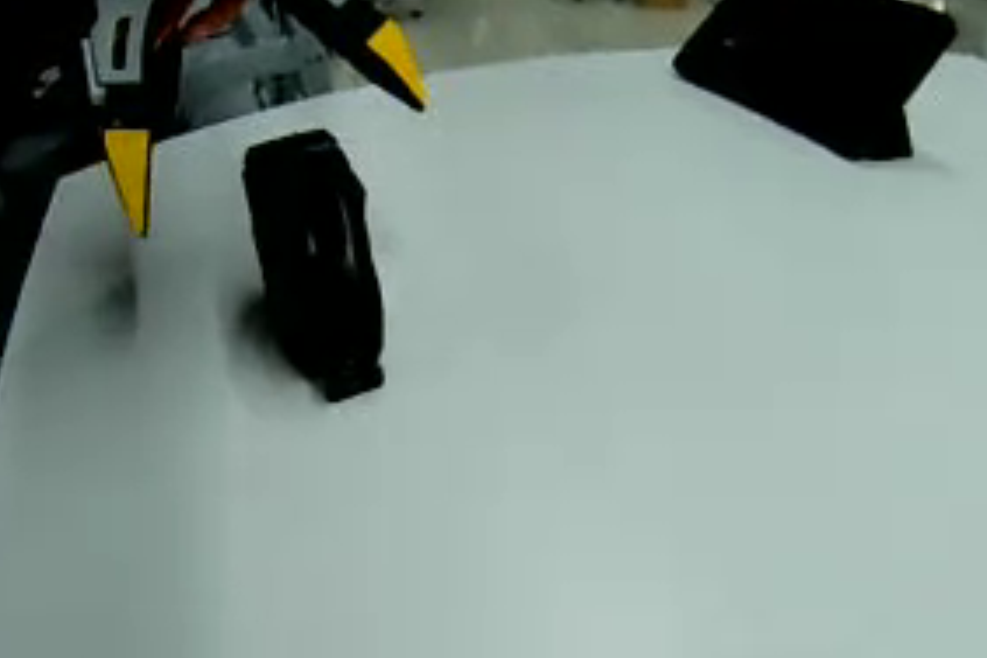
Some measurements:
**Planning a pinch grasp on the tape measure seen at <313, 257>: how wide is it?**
I'd estimate 0.047 metres.

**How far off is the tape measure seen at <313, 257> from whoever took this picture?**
Roughly 0.286 metres.

